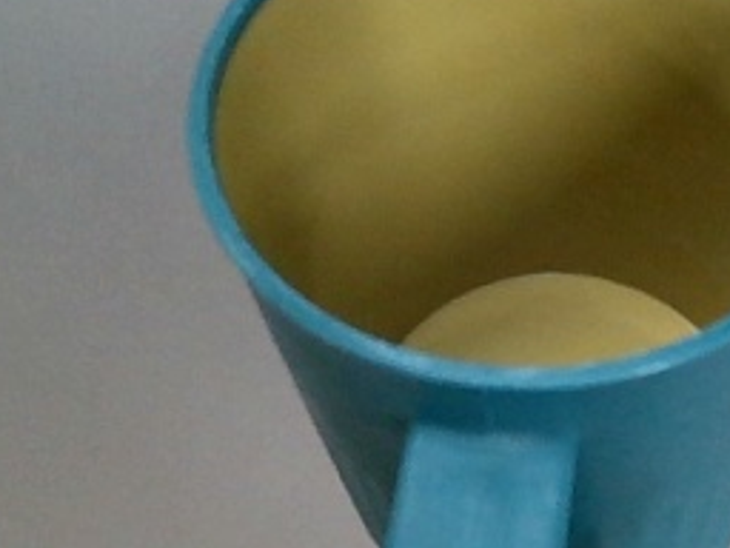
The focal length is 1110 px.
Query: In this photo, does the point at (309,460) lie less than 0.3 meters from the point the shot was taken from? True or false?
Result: False.
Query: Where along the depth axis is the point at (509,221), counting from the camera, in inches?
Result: 8.1 inches.
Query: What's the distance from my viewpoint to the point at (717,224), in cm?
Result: 17.9 centimeters.
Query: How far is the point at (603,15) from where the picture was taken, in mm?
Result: 162 millimeters.
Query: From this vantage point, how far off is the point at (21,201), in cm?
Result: 45.4 centimeters.
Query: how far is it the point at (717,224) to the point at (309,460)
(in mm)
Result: 277 millimeters.
